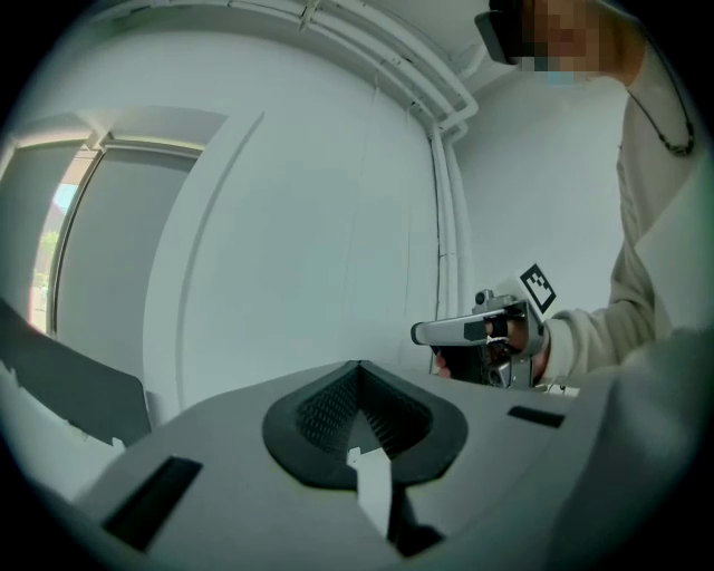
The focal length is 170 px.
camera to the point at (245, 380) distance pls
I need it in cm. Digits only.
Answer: 35.6
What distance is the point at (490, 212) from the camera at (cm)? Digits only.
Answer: 98.9
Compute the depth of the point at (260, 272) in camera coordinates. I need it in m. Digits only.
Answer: 0.409
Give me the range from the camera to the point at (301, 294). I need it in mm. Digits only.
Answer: 464
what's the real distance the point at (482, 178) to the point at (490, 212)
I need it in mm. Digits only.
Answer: 330
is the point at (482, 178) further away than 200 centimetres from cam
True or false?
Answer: False
